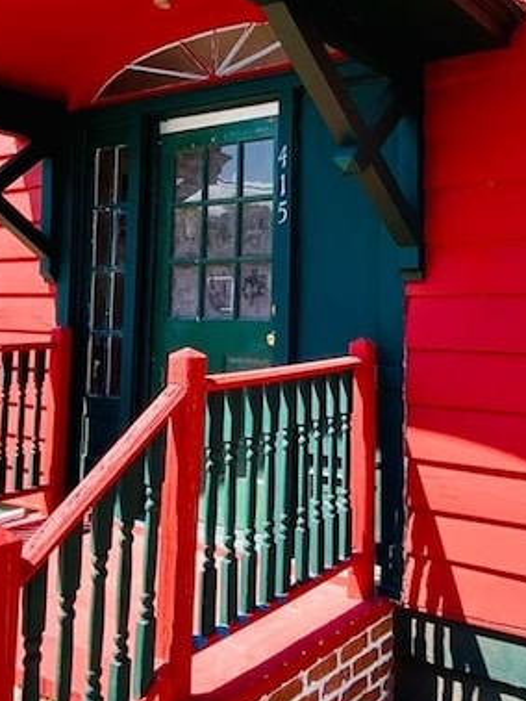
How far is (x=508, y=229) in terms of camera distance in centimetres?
307

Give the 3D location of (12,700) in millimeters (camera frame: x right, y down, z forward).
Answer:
(-537, 741, 1893)

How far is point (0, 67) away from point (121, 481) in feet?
10.1

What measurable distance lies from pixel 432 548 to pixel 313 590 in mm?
528

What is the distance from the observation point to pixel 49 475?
483cm

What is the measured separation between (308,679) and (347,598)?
500 mm

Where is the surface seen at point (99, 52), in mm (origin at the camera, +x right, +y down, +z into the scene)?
(-916, -1672, 4449)

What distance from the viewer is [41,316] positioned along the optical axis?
5.16 m

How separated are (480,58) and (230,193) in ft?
5.23

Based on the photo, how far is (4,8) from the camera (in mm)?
3808

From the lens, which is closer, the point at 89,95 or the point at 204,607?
the point at 204,607

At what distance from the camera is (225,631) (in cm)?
268

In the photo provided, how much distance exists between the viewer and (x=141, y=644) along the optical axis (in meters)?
2.33

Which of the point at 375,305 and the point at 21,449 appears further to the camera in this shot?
the point at 21,449

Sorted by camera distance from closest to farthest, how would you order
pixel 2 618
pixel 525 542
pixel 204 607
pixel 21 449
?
1. pixel 2 618
2. pixel 204 607
3. pixel 525 542
4. pixel 21 449

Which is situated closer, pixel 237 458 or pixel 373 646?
pixel 237 458

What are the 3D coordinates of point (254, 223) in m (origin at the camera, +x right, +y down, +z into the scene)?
(-0.04, -0.66, 4.15)

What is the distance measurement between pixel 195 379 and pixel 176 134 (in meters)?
2.46

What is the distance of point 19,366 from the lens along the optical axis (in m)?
4.59

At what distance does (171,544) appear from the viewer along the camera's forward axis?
2.41 meters

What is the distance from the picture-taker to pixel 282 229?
12.8ft

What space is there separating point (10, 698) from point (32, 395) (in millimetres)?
3376

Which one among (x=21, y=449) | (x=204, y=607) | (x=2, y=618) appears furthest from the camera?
(x=21, y=449)
